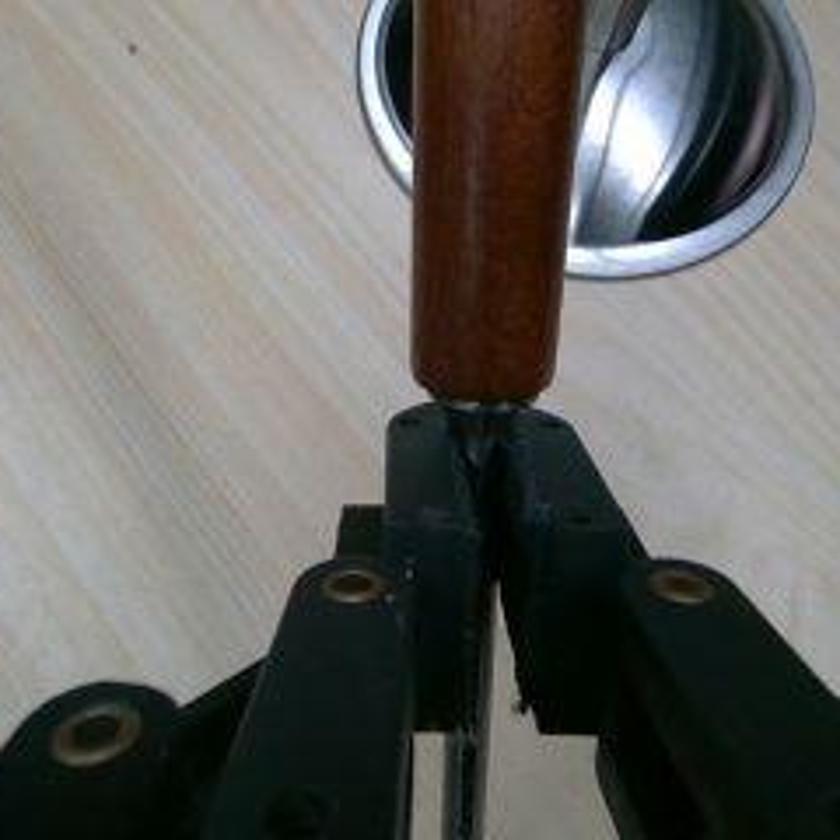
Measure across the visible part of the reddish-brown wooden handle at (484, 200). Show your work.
True span: about 1.7 cm
Edge pixels: (416, 200), (570, 201)
Apparent span = sqrt((570 - 416)^2 + (201 - 200)^2) = 154 px
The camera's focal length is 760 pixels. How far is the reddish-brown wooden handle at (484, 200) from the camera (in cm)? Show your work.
Distance = focal length * true span / apparent span = 760 * 1.7 / 154 = 8.4 cm
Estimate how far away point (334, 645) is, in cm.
6.4
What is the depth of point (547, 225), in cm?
8.5
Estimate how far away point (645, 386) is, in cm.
21.8
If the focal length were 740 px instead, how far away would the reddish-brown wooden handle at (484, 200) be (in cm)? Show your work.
Distance = focal length * true span / apparent span = 740 * 1.7 / 154 = 8.2 cm
